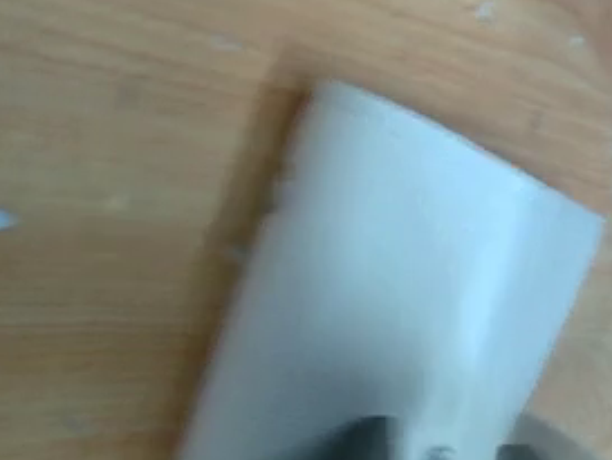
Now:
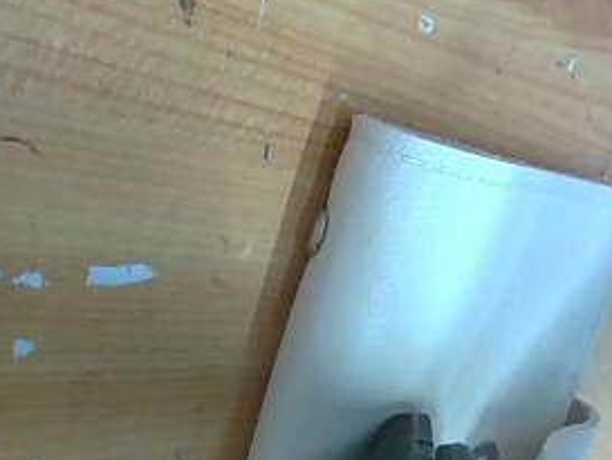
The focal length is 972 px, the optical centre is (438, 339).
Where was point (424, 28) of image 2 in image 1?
out of view
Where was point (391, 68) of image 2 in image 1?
[266, 9]
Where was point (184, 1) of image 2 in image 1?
out of view
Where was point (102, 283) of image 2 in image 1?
out of view
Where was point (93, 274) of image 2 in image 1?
out of view
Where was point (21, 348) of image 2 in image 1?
out of view
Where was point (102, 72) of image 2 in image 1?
out of view
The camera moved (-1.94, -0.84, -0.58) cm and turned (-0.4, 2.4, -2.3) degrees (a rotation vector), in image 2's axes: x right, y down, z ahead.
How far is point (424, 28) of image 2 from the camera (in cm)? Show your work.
Match in image 1: out of view, so can't triangulate
Depth ~ 13.2 cm
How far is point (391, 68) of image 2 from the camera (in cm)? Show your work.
Match in image 1: (266, 9)
Lens distortion: small
Corrected for the turn = (266, 9) rotated by (0.4, -2.4, 2.3) degrees = (237, -9)
Shift in x = 237 - 391 = -154 px
Pixels from centre = 237 - 438 = -201 px
Depth = (focal length * move right - pixels from centre * move ahead) / shift = (972 * (-1.94) - (-201) * (-0.58)) / (-154) = (-1885.68 - 116.58) / (-154) = -2002.26 / (-154) = 13.0 cm
